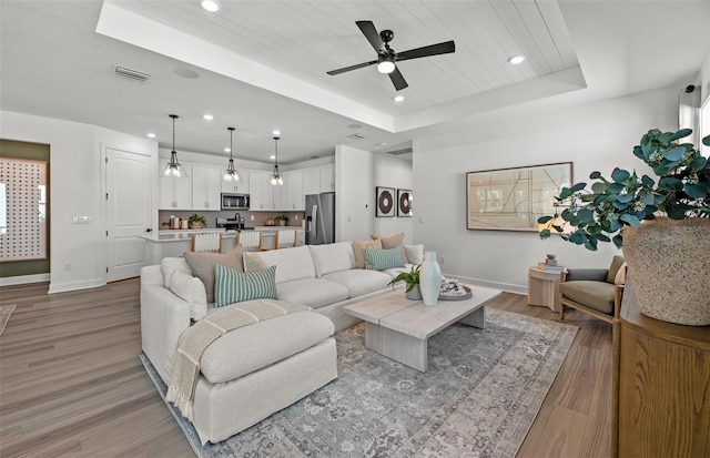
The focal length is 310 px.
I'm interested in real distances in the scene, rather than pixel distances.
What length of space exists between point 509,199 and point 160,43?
15.0 feet

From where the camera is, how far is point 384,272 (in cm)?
402

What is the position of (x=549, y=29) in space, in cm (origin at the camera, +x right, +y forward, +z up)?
(175, 275, 179)

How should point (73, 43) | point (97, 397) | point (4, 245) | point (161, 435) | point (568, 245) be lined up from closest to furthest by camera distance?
point (161, 435) → point (97, 397) → point (73, 43) → point (568, 245) → point (4, 245)

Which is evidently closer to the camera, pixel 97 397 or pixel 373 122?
pixel 97 397

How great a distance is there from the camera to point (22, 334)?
3.08 meters

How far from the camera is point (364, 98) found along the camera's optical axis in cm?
432

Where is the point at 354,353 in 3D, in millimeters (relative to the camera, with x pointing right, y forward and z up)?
(-5, 2670, -1081)

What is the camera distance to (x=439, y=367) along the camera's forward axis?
243 centimetres

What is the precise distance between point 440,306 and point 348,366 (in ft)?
3.11

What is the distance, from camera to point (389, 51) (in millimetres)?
2525

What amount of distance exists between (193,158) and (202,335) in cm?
595

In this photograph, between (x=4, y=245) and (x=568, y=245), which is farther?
(x=4, y=245)

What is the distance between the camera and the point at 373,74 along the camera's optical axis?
3578 mm

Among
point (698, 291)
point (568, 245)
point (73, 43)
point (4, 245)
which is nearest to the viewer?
point (698, 291)

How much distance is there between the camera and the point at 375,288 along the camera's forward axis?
3.62 m

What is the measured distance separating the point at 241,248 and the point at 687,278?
302 cm

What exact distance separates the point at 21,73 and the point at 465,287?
202 inches

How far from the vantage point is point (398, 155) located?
7414 mm

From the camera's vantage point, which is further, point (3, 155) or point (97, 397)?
point (3, 155)

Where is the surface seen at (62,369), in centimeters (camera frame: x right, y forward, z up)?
(-231, 243, -112)

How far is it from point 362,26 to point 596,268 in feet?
12.6

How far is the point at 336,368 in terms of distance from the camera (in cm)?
230
